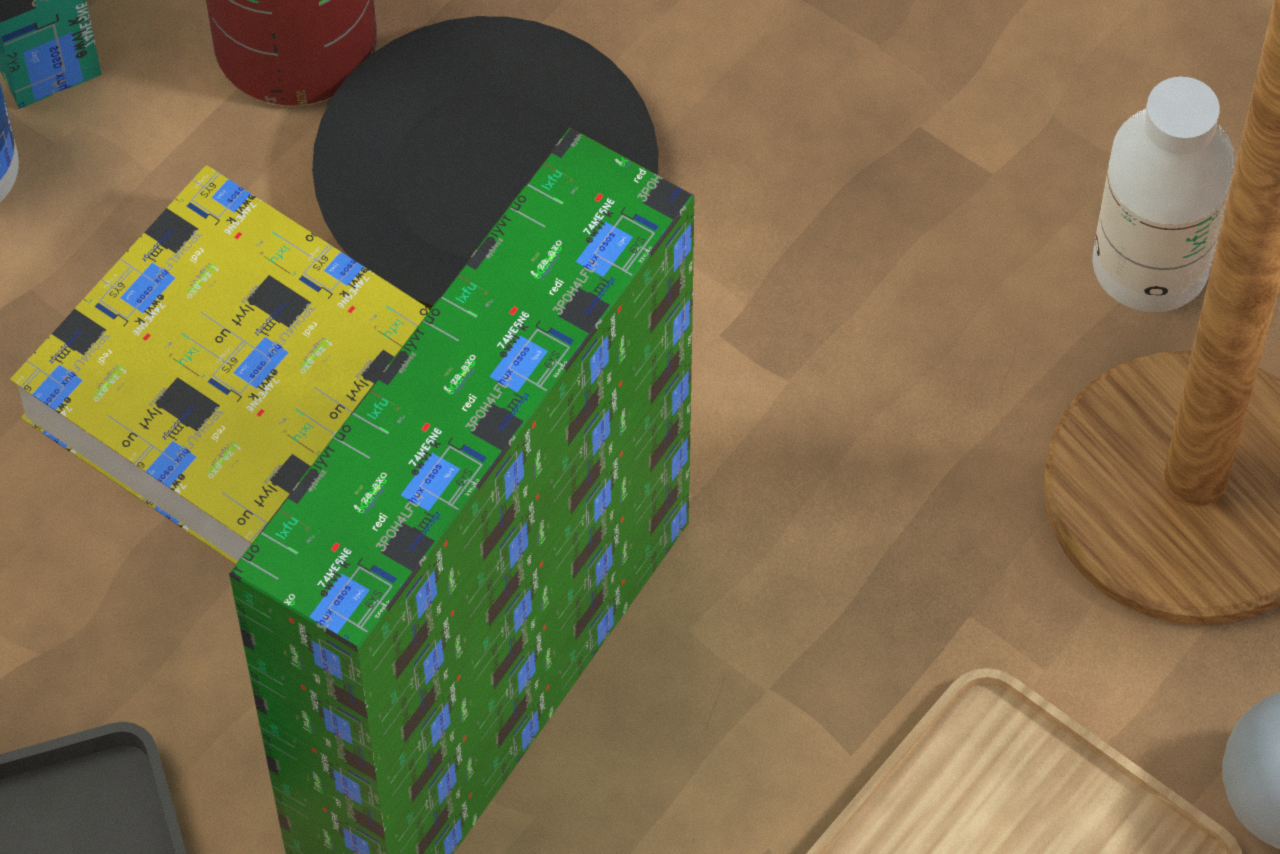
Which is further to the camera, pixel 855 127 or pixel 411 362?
pixel 855 127

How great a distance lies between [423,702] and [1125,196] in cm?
40.3

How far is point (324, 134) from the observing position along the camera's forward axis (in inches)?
73.47

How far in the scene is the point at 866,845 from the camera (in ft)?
5.643

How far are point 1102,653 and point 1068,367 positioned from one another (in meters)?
0.137

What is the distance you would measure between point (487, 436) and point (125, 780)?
311 millimetres

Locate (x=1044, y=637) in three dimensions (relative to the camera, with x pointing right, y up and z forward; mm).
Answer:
(170, -88, 1767)

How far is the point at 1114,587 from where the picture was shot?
69.49 inches

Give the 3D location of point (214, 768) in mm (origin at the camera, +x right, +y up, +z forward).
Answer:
(-176, -141, 1740)

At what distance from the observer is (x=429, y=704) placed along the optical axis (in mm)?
1581

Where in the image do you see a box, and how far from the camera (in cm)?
(478, 516), 151.6 cm

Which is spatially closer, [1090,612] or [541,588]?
[541,588]

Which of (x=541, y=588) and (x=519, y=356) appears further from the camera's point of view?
(x=541, y=588)

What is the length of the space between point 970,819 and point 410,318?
321 millimetres

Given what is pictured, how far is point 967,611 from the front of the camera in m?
1.773

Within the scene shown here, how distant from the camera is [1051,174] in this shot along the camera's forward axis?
1.874 m

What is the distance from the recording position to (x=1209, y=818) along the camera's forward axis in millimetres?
1718

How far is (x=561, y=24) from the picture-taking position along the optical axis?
1.913 m
